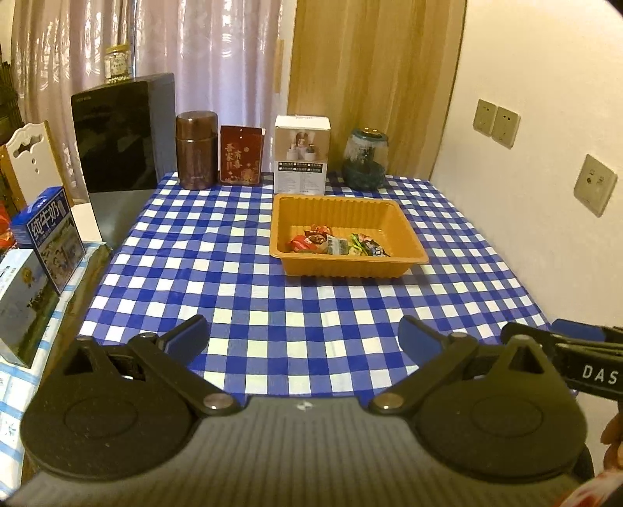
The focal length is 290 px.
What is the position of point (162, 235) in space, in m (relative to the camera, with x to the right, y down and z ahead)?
(-0.299, -0.024, 0.562)

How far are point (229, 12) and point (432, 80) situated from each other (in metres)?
1.153

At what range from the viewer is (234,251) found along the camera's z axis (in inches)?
21.81

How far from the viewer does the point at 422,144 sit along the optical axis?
86.1 cm

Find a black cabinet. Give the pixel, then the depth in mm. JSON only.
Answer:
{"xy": [116, 136], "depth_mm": 772}

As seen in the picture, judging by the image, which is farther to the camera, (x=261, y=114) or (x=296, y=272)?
(x=261, y=114)

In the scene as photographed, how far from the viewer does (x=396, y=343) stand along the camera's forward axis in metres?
0.413

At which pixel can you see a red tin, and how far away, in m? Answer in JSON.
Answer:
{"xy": [241, 155], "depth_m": 0.716}

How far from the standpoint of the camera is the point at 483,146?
0.655m

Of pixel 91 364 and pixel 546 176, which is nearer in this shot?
pixel 91 364

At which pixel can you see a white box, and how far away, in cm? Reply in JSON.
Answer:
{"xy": [301, 154], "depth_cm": 69.5}

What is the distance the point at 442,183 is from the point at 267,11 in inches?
48.63

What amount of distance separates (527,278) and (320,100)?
2.331ft

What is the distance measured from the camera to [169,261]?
50.5cm

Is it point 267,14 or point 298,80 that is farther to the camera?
point 267,14

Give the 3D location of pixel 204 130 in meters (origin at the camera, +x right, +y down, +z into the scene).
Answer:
(-0.250, -0.291, 0.661)

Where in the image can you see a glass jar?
(365, 160)

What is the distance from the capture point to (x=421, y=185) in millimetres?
903

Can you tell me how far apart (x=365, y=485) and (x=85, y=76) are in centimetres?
201.9

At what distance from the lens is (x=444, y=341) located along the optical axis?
0.313 feet

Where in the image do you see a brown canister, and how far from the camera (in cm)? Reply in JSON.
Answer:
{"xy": [195, 150], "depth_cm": 67.1}

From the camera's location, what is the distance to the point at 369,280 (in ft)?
1.718

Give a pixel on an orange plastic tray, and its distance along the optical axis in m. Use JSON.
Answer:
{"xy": [389, 218], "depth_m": 0.628}
